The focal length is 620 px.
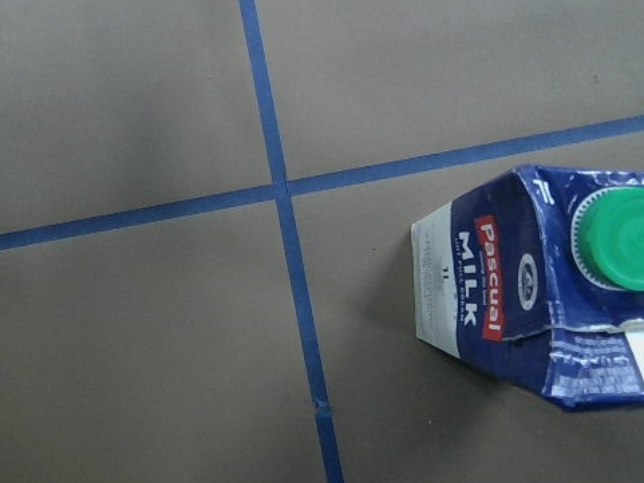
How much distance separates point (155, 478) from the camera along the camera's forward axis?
37.1cm

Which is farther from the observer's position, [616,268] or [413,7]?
[413,7]

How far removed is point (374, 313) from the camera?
1.248 ft

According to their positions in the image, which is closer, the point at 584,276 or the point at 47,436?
the point at 584,276

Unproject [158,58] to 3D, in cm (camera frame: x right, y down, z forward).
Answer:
(-10.3, -11.6, 38.6)

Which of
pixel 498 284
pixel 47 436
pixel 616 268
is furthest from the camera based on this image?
pixel 47 436

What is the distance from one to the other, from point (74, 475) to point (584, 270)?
0.316 meters

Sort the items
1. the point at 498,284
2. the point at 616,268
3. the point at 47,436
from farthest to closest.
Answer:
the point at 47,436
the point at 498,284
the point at 616,268

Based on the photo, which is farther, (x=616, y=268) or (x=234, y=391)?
(x=234, y=391)

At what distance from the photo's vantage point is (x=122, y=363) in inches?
14.74

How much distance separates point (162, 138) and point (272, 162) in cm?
7.0

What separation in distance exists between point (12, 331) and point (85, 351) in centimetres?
4.6

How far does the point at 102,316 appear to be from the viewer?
0.376 metres

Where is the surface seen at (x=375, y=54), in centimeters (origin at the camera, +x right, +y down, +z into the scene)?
(3.3, -11.7, 39.0)

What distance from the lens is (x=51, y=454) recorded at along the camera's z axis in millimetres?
370

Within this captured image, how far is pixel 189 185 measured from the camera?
38.2cm

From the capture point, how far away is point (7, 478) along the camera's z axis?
36.8 cm

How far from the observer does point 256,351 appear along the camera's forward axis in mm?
377

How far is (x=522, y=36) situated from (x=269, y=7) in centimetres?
16.0

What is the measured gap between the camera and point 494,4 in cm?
39.3

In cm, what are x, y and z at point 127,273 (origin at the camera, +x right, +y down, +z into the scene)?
(-11.9, 2.0, 37.8)

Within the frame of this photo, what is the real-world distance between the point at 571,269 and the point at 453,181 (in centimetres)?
19.7

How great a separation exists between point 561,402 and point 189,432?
0.252 m
